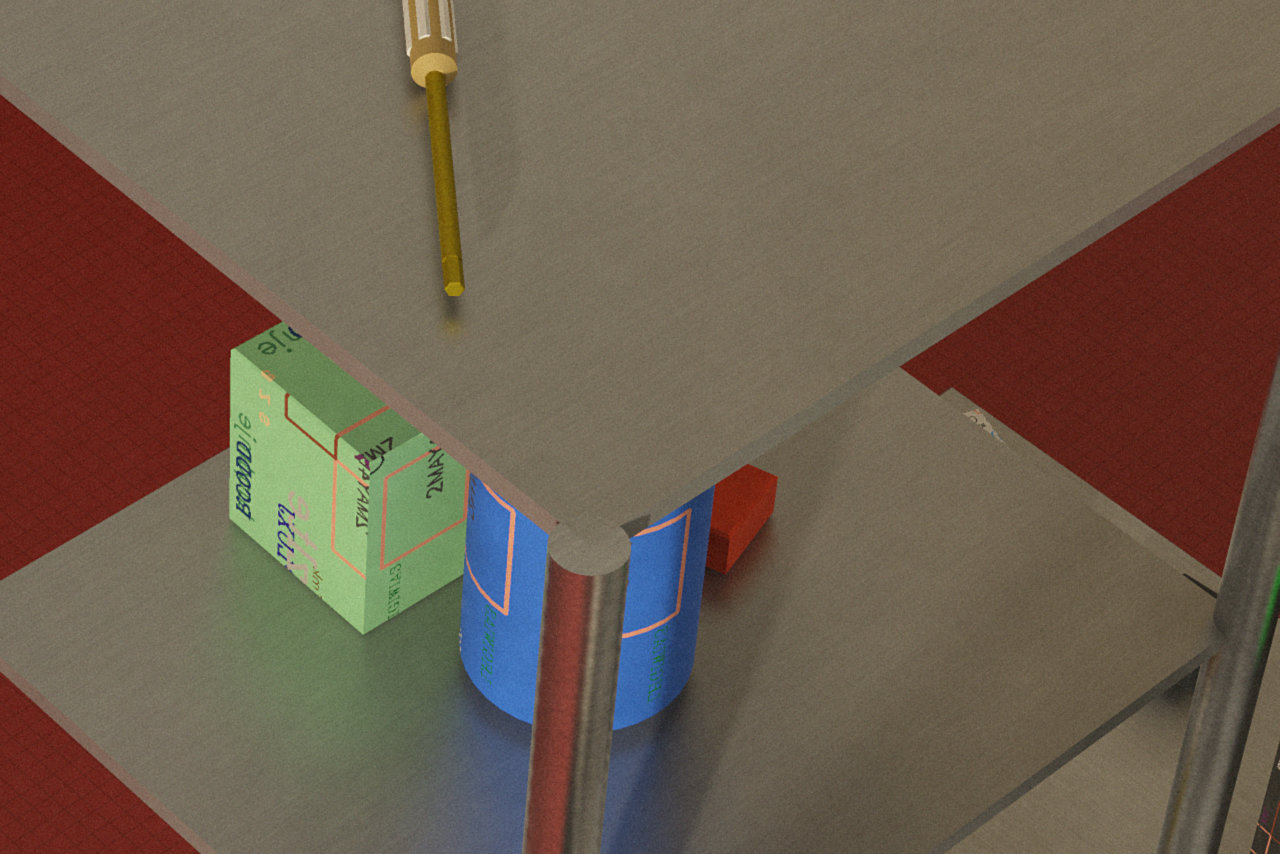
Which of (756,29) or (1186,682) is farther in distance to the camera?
(1186,682)

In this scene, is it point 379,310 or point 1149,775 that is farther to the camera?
point 1149,775

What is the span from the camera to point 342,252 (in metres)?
1.069

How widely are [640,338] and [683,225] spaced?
0.146 feet

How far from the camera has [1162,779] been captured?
159.7 centimetres

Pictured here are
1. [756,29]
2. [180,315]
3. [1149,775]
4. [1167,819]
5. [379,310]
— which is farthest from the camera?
[180,315]

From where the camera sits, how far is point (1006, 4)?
3.809 ft

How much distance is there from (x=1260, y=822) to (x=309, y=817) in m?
0.380

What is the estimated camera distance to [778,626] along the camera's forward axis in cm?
130.8

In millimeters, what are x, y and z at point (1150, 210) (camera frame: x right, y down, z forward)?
(383, -162, 3200)

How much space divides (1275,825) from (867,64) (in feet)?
1.384

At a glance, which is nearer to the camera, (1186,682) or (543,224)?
(543,224)

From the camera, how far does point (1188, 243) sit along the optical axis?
317.6 cm

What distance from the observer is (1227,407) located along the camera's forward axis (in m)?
3.051

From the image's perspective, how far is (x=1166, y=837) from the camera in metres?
1.390

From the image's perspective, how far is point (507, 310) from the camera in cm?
105.8

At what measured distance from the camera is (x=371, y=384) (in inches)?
41.02

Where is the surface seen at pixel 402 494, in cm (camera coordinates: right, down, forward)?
(-7.0, 2.0, 126.3)

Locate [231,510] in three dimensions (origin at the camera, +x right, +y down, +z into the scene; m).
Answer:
(-0.126, 0.026, 1.320)

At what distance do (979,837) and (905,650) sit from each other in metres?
0.281

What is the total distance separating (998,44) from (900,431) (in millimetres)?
249

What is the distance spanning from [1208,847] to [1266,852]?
0.084m

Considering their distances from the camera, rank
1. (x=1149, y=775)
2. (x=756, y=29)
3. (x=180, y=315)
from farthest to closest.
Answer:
1. (x=180, y=315)
2. (x=1149, y=775)
3. (x=756, y=29)
